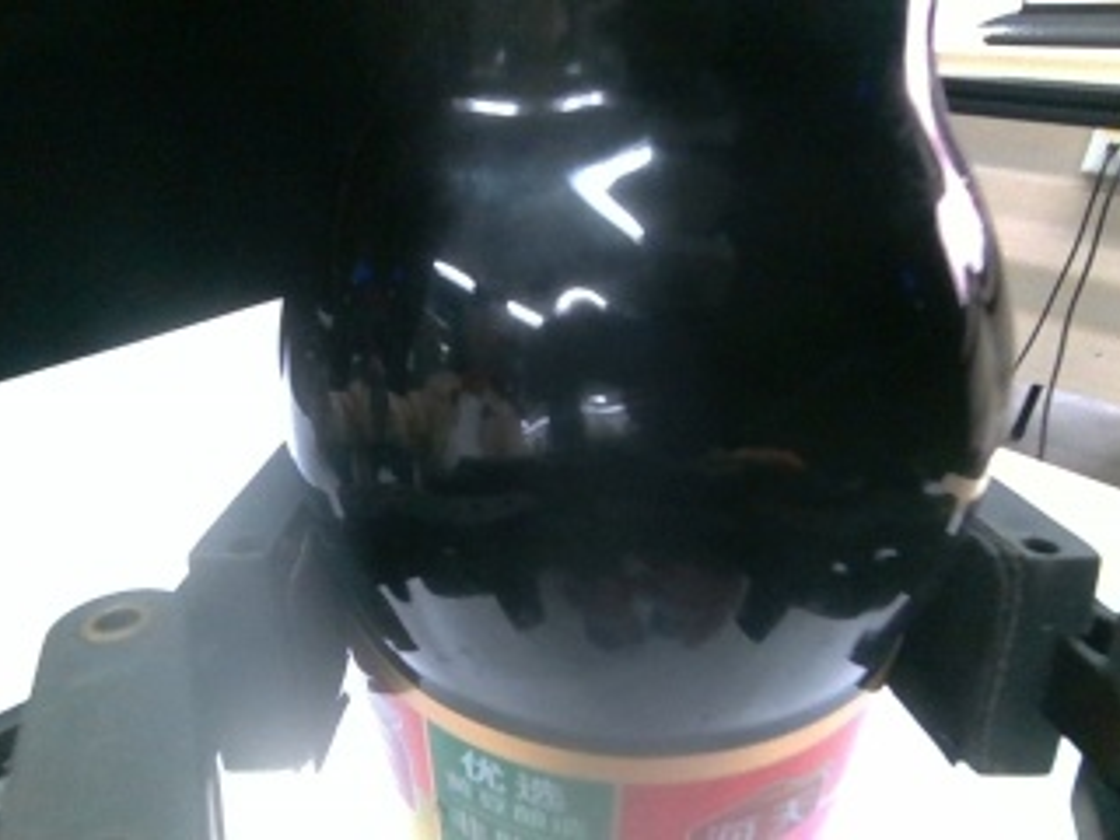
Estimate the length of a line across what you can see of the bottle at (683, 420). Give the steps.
Real size ≈ 5.7 cm
Endpoints: (292, 420), (999, 420)
Size in the image = 999 - 292 = 707 px
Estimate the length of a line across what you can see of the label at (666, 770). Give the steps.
Real size ≈ 4.5 cm
Endpoints: (395, 764), (836, 774)
Size in the image = √((836 - 395)² + (774 - 764)²) = 441 px
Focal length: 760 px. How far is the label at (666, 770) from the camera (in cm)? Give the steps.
Distance from the camera = focal length × real size / size in the image = 760 × 4.5 / 441 = 7.8 cm
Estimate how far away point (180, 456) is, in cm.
33.4
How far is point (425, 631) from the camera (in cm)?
6.4
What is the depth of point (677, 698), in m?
0.061
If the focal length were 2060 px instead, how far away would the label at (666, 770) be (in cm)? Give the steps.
Distance from the camera = focal length × real size / size in the image = 2060 × 4.5 / 441 = 21.0 cm
